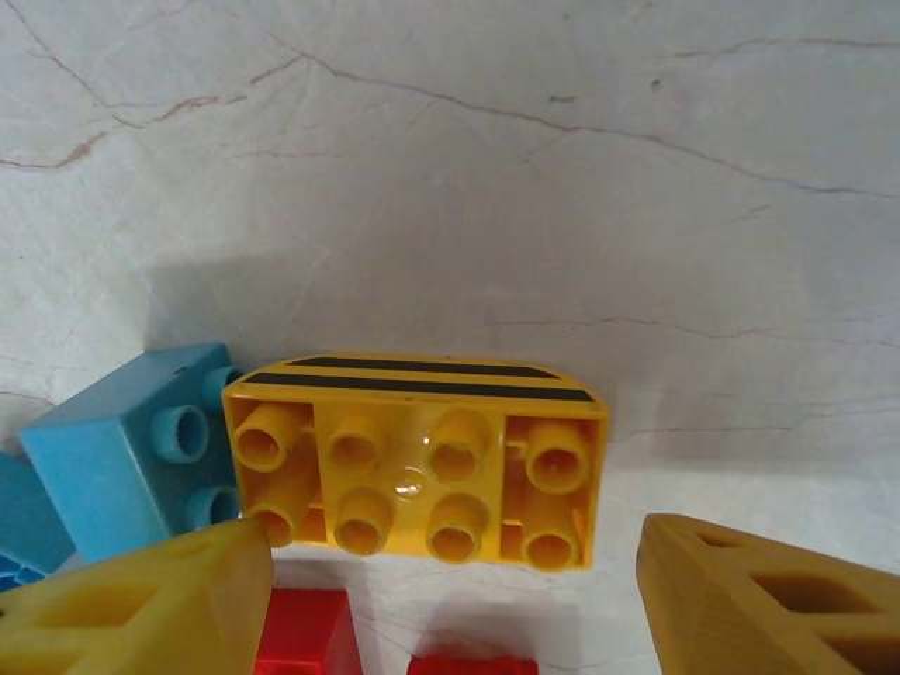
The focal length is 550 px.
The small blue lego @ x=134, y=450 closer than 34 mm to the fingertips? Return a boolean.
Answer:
false
